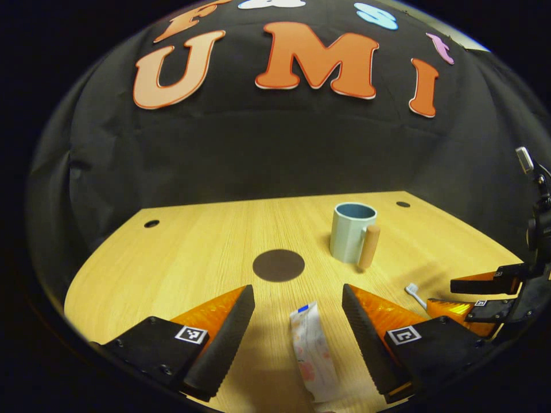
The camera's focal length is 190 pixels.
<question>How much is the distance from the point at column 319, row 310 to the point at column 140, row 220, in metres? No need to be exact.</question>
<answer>0.62</answer>
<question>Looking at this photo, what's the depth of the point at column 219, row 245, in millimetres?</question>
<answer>386</answer>
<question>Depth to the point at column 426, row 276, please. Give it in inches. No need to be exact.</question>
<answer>9</answer>
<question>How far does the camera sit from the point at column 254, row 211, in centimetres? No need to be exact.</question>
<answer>55</answer>
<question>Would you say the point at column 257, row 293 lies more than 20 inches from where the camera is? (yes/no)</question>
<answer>no</answer>
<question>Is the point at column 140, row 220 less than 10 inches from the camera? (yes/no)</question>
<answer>no</answer>
